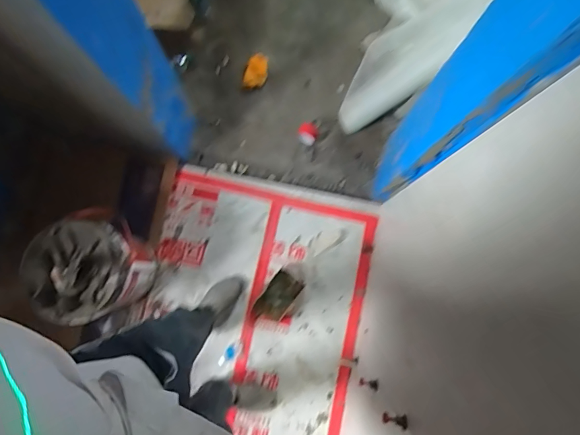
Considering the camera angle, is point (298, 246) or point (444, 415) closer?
point (444, 415)

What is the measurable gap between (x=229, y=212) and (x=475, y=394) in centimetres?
116.3

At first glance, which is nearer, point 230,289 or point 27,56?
point 27,56

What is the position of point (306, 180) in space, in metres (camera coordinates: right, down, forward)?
(0.073, -0.163, 1.700)

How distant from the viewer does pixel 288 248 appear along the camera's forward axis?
159.7 cm

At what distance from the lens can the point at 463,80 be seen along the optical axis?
2.980 ft

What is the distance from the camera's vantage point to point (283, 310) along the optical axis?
5.115ft

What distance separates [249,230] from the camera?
5.245 feet

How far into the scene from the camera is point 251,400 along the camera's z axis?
1487 mm

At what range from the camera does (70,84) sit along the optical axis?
1069 millimetres

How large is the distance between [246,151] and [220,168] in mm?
132

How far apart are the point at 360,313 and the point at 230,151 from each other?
868mm

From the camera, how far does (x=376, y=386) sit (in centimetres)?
114.1

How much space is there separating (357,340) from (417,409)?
0.681m

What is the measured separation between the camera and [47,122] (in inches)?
53.40

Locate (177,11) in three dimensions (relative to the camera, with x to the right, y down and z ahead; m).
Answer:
(-0.510, -0.933, 1.776)

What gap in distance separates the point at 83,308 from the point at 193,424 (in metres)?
1.108

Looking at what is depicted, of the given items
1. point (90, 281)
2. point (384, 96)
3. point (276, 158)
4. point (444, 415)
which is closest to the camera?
point (444, 415)

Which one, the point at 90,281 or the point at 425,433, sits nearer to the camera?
the point at 425,433

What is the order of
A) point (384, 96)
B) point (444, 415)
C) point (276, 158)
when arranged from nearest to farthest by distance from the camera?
point (444, 415)
point (384, 96)
point (276, 158)

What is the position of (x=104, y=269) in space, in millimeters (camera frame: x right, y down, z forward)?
(-602, 167, 1273)

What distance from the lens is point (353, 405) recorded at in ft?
4.617

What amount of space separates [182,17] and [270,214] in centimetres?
99.7
